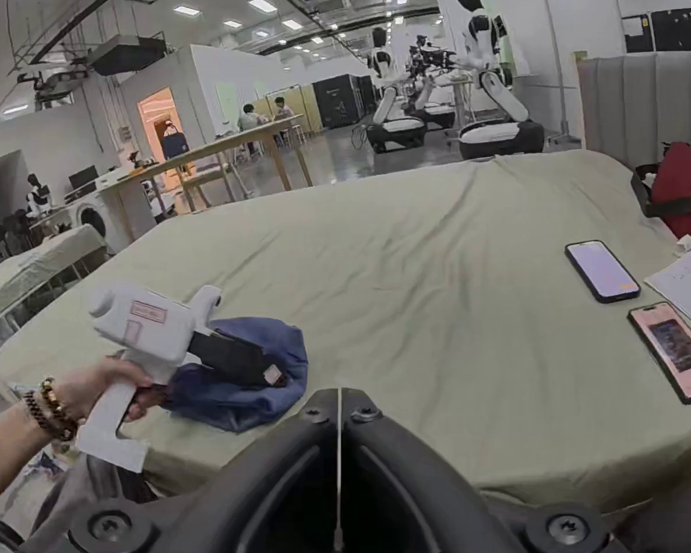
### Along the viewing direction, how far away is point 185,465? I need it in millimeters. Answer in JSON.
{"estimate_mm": 334}

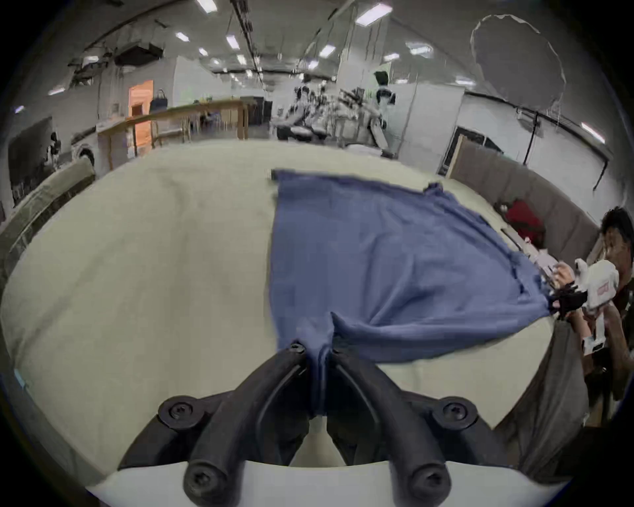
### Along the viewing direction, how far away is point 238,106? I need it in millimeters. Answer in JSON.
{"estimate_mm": 1198}

